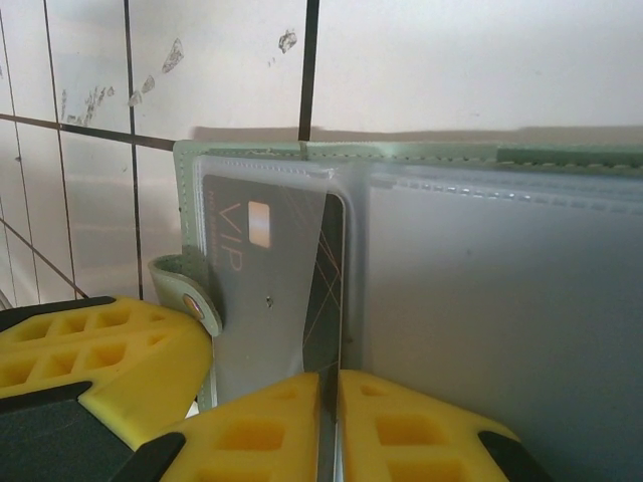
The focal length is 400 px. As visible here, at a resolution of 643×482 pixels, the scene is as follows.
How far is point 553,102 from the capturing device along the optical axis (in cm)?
6.2

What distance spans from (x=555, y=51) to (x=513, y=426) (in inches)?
2.40

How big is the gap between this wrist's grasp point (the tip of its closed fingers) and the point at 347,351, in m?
0.012

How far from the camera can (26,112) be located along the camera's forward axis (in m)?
0.267

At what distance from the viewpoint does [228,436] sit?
69 millimetres

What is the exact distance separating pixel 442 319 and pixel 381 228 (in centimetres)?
2.0

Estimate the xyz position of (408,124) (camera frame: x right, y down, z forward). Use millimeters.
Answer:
(18, -24, 79)

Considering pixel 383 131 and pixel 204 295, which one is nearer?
pixel 383 131

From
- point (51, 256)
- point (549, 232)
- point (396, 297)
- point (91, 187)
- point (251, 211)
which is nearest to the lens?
point (549, 232)

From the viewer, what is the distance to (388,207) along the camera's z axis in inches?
2.94

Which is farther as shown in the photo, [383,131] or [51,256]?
[51,256]

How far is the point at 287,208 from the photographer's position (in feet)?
0.303

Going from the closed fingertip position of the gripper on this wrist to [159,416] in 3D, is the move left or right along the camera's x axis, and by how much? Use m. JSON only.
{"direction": "left", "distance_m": 0.050}

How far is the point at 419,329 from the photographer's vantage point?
2.96 inches

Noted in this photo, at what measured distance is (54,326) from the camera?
0.418 ft

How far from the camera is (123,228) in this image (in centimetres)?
18.6

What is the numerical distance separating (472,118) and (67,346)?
125 mm

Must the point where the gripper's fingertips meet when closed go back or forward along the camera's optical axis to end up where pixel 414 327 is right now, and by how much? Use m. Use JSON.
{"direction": "back", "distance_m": 0.017}

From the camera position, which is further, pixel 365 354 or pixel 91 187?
pixel 91 187

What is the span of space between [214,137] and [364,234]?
0.070 meters

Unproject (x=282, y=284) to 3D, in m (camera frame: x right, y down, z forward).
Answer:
(-0.009, 0.010, 0.098)

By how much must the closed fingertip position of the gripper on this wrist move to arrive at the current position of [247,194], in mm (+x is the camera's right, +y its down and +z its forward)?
(-21, -48, 9)

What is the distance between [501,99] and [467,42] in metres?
0.012

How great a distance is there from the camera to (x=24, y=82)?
0.260 m

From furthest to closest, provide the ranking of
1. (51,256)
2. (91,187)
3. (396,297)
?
(51,256), (91,187), (396,297)

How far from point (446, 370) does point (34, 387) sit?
10.5 cm

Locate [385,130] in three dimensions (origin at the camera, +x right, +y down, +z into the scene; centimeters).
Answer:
(1.3, -2.4, 8.3)
